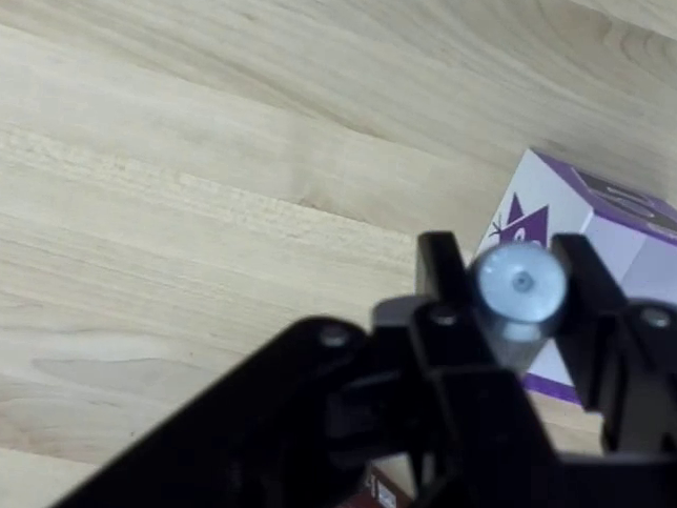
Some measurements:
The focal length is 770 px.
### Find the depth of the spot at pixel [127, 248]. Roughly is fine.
About 37 centimeters

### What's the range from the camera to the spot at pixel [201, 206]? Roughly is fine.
About 36 centimeters

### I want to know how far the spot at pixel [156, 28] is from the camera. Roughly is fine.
About 33 centimeters

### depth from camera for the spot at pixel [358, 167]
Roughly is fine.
About 36 centimeters

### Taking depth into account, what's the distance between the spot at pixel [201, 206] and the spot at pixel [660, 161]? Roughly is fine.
About 22 centimeters

